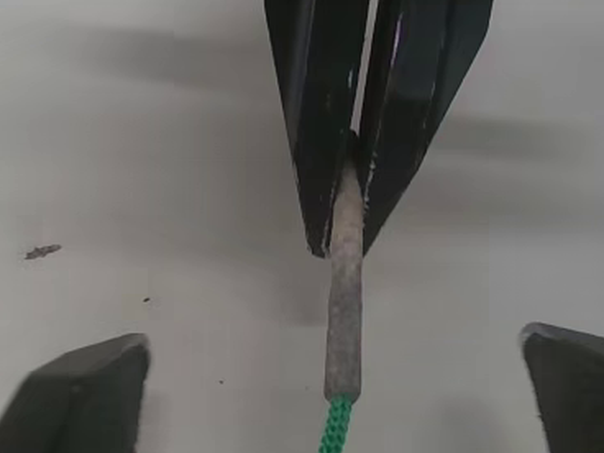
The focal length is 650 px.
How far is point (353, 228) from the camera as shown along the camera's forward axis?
102 millimetres

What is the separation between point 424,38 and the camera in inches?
3.85

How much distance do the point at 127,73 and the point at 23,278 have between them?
0.06 m

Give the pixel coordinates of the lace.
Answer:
(330, 450)

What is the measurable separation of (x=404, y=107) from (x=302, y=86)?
0.02m

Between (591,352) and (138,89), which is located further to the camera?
(138,89)

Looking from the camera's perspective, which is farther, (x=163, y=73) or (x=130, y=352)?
(x=163, y=73)

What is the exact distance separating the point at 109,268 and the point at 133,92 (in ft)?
0.16

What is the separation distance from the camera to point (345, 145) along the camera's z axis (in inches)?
4.01

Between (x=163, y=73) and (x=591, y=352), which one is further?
(x=163, y=73)

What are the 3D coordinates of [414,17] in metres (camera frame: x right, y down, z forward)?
(0.016, -0.030, 0.098)

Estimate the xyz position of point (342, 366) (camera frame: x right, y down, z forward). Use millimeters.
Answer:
(5, 18, 82)

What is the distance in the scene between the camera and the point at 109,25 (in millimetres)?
174

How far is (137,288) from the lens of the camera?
12.8 cm

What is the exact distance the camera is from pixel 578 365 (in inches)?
3.27

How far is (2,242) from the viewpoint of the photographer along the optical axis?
0.14 m

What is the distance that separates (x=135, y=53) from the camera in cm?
16.6

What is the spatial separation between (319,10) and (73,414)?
2.53 inches
